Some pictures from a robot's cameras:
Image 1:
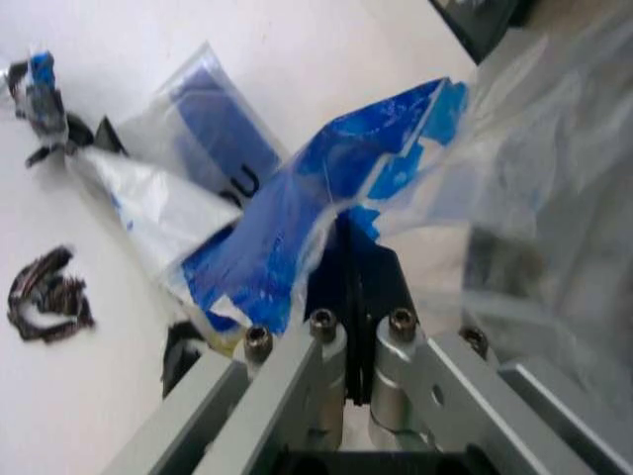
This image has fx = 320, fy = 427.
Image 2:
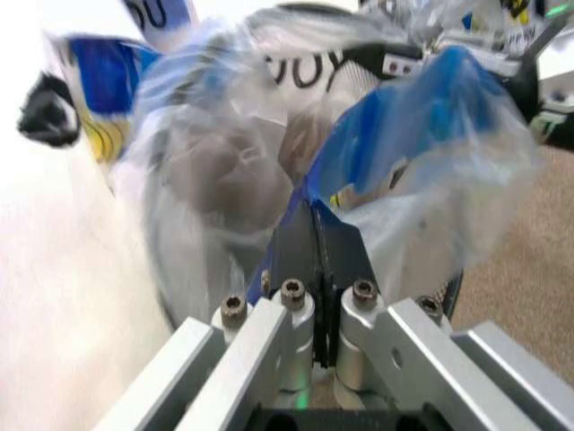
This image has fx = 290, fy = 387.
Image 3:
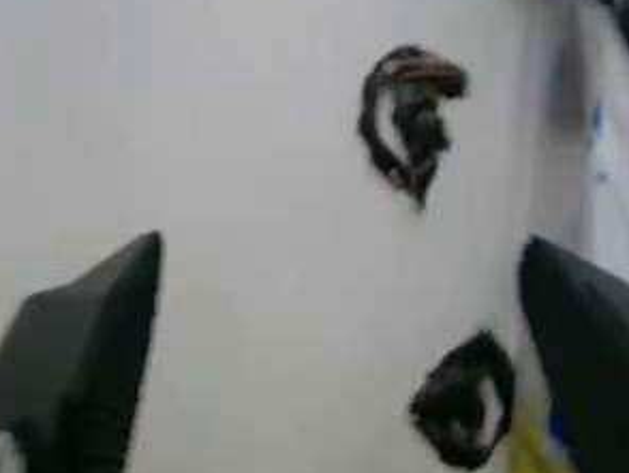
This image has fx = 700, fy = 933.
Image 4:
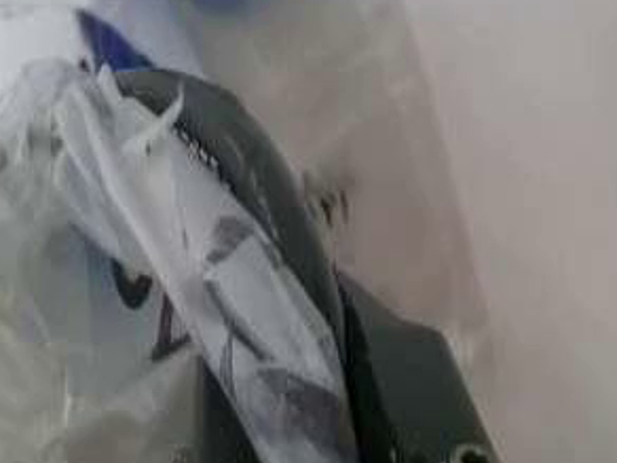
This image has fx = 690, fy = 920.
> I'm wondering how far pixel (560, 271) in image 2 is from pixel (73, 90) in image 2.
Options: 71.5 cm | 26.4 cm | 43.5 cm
71.5 cm
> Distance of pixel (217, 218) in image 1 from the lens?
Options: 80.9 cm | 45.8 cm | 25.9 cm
25.9 cm
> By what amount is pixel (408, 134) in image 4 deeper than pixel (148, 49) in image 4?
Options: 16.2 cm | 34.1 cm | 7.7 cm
7.7 cm
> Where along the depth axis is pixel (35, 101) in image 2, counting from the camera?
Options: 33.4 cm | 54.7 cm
33.4 cm
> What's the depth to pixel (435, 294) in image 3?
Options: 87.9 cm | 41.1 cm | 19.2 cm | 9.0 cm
41.1 cm
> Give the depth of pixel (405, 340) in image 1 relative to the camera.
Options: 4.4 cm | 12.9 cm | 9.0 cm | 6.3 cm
9.0 cm
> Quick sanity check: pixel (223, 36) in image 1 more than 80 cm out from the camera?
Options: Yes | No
No
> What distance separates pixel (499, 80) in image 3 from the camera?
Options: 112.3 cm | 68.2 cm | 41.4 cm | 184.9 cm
41.4 cm
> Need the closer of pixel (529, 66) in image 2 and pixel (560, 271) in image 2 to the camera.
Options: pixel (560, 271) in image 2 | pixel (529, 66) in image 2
pixel (529, 66) in image 2
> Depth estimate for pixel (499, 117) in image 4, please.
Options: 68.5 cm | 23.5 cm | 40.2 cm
40.2 cm
